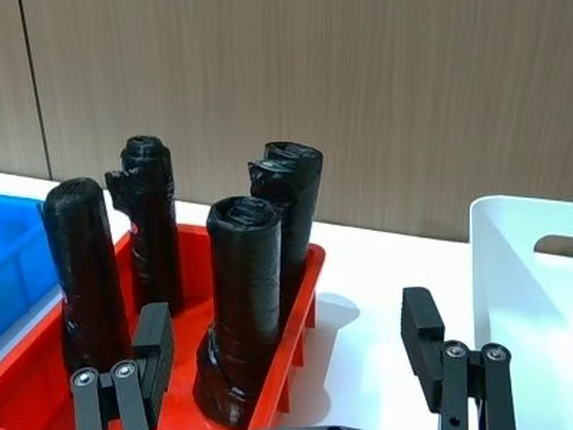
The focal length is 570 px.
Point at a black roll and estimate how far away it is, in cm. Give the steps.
Position in the image: (237, 349)
Endpoints: (215, 311), (278, 316)
Size in the image = √((278 - 215)² + (316 - 311)²) = 63 px
Actual size ≈ 4.0 cm
Depth = focal length × actual size / size in the image = 570 × 4.0 / 63 = 36.2 cm
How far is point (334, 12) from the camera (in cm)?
56.9
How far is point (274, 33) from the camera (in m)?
0.597
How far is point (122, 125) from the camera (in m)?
0.699
